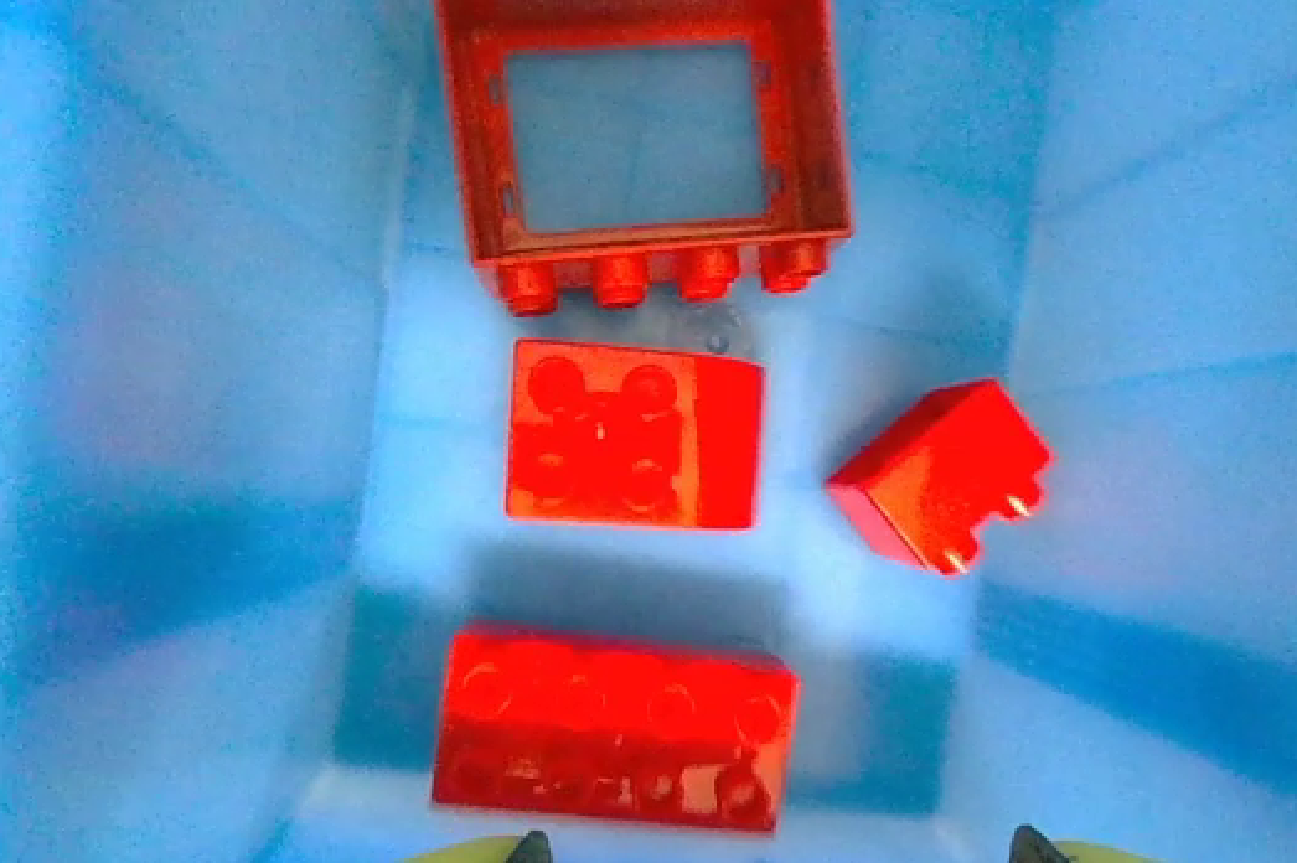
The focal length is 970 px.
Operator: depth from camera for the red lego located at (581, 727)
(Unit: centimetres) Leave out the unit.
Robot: 17.1
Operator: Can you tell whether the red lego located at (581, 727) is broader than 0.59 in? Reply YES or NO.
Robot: YES
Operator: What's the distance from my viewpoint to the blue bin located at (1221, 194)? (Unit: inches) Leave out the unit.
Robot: 5.7
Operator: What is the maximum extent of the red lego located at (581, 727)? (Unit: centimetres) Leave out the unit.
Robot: 6.2
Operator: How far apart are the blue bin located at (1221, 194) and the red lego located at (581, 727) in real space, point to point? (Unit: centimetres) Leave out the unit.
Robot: 13.5
